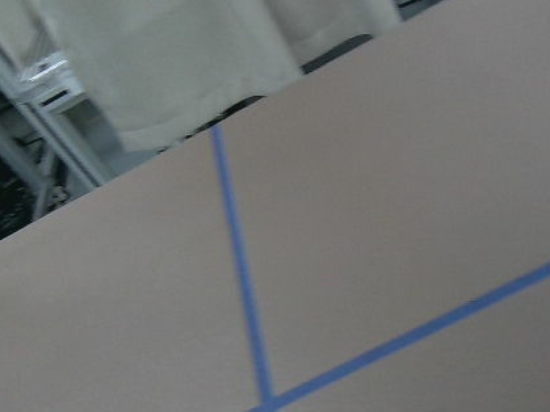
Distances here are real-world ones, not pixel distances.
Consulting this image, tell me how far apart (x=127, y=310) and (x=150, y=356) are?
0.08 meters

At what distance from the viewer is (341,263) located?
1.568 ft

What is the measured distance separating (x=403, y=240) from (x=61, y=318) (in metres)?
0.36

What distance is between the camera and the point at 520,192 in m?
0.44

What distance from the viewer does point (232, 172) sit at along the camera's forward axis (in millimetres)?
664

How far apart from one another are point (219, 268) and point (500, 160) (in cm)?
25.7

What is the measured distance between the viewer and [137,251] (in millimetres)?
639

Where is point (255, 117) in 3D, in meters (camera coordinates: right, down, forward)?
(-0.023, -0.105, 0.741)

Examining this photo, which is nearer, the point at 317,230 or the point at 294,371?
the point at 294,371

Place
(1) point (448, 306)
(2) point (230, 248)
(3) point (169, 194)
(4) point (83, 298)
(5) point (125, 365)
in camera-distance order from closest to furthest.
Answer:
1. (1) point (448, 306)
2. (5) point (125, 365)
3. (2) point (230, 248)
4. (4) point (83, 298)
5. (3) point (169, 194)

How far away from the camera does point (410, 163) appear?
1.733 ft

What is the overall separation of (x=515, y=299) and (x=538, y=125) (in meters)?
0.18

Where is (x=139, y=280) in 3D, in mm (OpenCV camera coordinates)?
(-130, 72, 598)

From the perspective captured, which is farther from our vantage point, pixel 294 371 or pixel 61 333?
pixel 61 333

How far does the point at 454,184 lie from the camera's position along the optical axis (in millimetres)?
480

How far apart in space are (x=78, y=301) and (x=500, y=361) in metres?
0.43

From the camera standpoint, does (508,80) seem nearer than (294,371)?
No

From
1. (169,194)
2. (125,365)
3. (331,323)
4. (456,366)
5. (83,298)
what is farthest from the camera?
(169,194)

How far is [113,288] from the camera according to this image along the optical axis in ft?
2.01

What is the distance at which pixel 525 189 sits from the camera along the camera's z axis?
438 mm

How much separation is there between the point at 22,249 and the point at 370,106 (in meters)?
0.45

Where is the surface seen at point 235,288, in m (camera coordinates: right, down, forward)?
(-0.033, 0.070, 0.519)

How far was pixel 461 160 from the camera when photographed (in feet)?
1.63
